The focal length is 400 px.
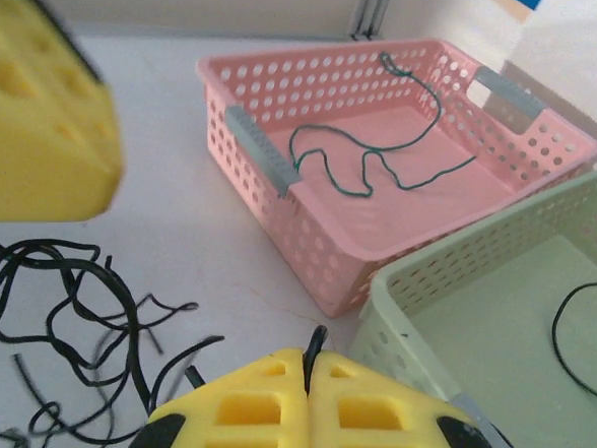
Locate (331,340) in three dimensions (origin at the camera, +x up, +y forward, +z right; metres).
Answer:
(-0.076, 0.258, 0.021)

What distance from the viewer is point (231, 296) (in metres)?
0.266

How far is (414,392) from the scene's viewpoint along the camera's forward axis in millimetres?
72

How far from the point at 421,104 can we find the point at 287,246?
29.1 cm

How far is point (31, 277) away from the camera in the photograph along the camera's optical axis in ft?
0.809

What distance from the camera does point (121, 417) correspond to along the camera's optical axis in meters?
0.205

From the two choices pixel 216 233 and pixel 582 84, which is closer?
pixel 216 233

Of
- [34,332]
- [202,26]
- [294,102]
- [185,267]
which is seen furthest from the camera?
[202,26]

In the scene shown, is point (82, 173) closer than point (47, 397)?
Yes

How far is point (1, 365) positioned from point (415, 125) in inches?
16.70

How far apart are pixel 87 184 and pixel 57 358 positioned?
0.175 metres

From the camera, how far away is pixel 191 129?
0.375 meters

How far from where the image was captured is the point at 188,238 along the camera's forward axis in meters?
0.291

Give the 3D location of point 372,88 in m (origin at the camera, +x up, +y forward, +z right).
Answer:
(0.145, 0.428, 0.079)

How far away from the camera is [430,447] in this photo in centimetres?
5.6

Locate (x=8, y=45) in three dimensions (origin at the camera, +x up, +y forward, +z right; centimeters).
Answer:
(3.9, 8.8, -6.4)

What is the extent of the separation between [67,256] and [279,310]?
0.144 metres

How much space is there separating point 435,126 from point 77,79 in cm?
42.4

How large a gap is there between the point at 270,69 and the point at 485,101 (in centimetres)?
22.9

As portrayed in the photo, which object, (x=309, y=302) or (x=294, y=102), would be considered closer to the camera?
(x=309, y=302)

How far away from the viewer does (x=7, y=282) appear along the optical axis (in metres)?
0.236

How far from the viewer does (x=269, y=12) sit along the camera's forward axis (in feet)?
2.022

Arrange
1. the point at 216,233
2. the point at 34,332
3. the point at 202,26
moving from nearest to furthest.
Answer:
the point at 34,332 < the point at 216,233 < the point at 202,26
